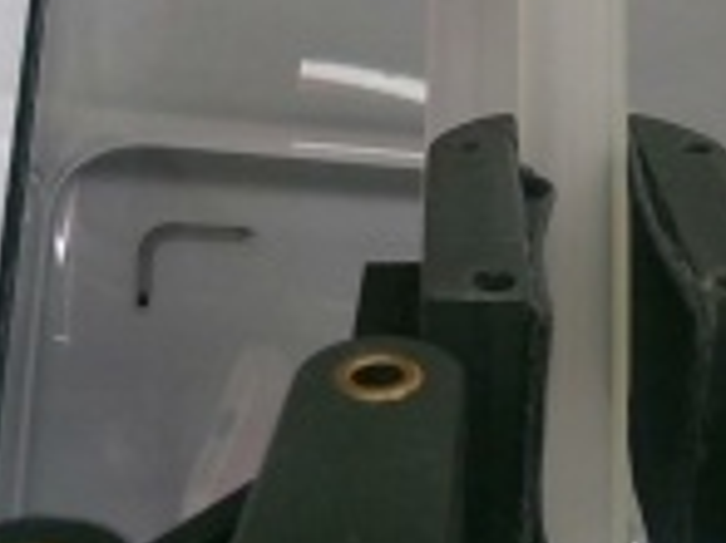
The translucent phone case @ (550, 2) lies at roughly 100 millimeters from the camera.
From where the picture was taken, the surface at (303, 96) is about 238 millimeters away.
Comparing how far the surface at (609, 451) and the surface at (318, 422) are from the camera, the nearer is the surface at (318, 422).
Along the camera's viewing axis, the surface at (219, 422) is 206 millimeters out.
